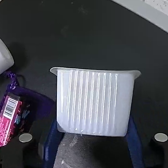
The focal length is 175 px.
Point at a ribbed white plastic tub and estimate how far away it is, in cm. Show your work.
Position in the image: (93, 101)
Edges: (56, 101), (131, 103)
Apparent size = sqrt((131 - 56)^2 + (103 - 101)^2) = 75 px
Actual size ≈ 4.1 cm
Depth = focal length * actual size / apparent size = 175 * 4.1 / 75 = 9.6 cm
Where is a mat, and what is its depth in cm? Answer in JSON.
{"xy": [120, 27], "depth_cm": 20.6}
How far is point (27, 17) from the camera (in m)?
0.235
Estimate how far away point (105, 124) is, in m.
0.090
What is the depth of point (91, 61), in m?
0.190
